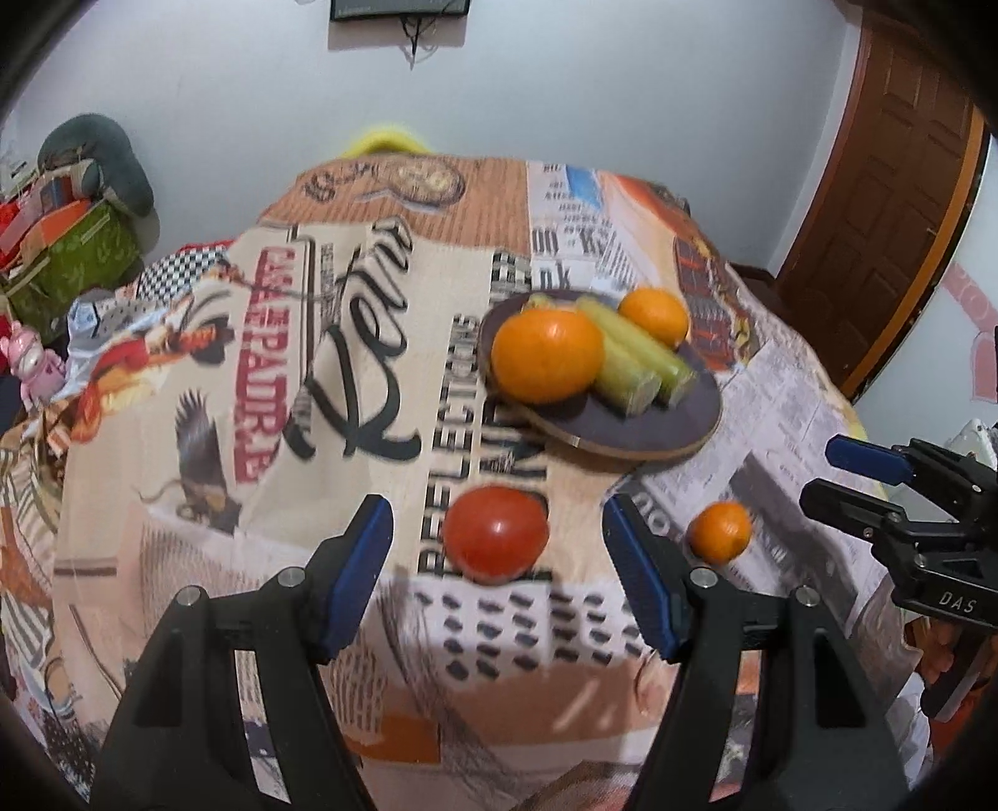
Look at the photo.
> If the wrist rolled 180 degrees so the camera is upside down, would the red tomato located at (496, 535) show up to the left or right of the small orange located at (719, 531)?
Right.
> From the viewpoint of someone looking back toward the camera, is the red tomato located at (496, 535) left of the small orange located at (719, 531)?
No.
